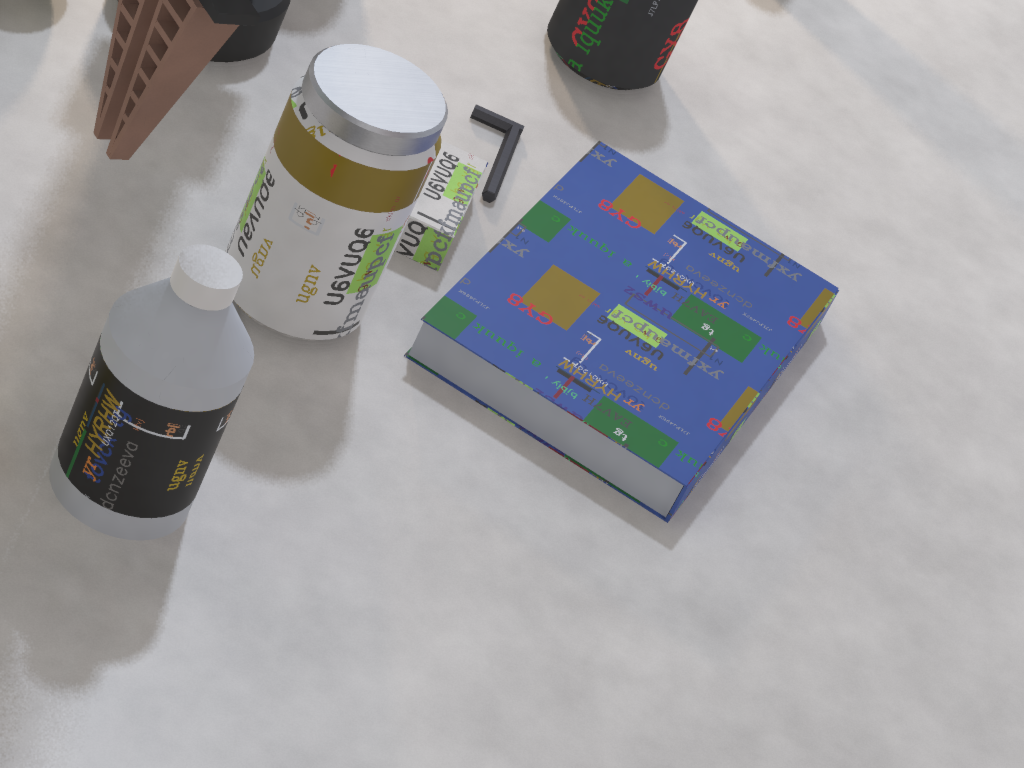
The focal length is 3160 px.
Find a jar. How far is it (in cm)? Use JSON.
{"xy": [336, 191], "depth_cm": 156.6}
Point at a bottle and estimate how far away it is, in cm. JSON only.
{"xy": [155, 400], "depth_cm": 142.0}
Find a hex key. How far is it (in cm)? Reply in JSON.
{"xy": [504, 149], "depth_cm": 182.1}
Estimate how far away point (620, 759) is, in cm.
148.7
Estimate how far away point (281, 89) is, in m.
1.796
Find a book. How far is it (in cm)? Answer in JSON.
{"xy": [624, 328], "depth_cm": 170.0}
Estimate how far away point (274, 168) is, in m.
1.585
